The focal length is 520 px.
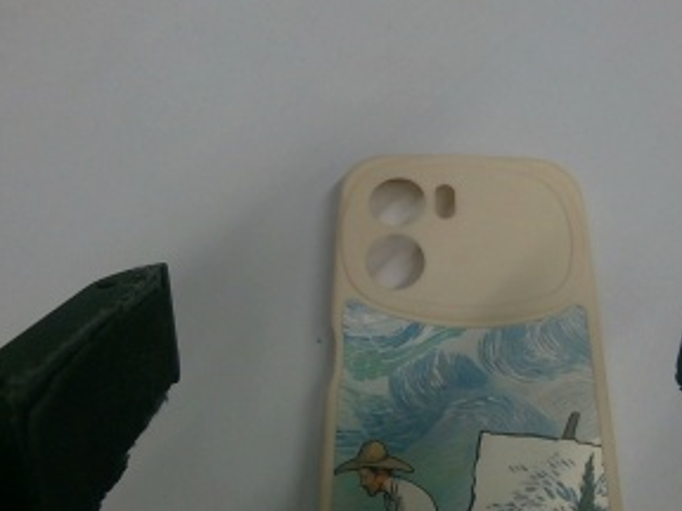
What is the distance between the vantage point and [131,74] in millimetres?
212

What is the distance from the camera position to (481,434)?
144 millimetres

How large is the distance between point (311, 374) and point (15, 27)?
19.6 centimetres

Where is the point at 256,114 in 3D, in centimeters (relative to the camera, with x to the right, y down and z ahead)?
(-3.2, -5.4, 20.1)

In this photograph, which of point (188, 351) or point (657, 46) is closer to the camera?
point (188, 351)

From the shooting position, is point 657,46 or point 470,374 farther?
point 657,46

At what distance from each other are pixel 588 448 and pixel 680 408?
3.6 centimetres

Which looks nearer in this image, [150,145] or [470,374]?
[470,374]

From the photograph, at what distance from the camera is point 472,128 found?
0.627 ft

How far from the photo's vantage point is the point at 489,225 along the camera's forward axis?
169 mm

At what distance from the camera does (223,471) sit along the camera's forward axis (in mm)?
156

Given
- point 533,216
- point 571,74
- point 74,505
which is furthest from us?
point 571,74

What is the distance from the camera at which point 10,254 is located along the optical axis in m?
0.19

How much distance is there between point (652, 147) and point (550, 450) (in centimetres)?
11.9

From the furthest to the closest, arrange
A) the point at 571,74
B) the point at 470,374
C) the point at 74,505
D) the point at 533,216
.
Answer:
the point at 571,74
the point at 533,216
the point at 470,374
the point at 74,505

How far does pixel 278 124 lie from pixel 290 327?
0.08m

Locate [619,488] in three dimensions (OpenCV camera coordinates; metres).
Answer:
(0.078, 0.065, 0.138)

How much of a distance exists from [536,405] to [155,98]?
178 mm

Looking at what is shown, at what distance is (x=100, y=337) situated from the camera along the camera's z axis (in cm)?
7.1

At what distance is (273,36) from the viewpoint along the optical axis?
0.21 m

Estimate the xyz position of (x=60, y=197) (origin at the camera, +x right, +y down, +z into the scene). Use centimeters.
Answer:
(-10.1, -2.1, 19.4)

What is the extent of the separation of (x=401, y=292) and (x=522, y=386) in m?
0.05

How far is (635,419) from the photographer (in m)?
0.15
